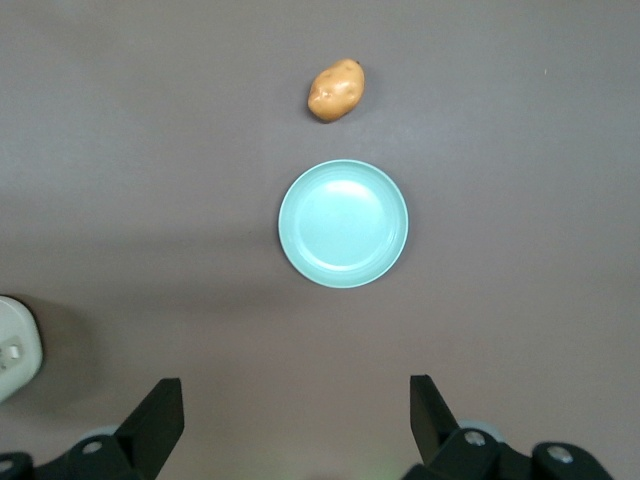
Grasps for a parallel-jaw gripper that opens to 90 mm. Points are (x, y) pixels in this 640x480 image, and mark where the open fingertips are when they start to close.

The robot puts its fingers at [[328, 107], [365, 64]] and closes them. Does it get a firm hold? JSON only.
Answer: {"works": false, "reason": "finger_hits_object"}

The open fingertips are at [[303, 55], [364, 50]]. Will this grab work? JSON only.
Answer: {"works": false, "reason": "misses"}

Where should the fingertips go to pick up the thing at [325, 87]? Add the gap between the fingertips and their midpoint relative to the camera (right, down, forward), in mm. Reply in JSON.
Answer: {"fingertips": [[319, 68], [354, 117]], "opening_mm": 84, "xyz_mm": [18, -214, 557]}

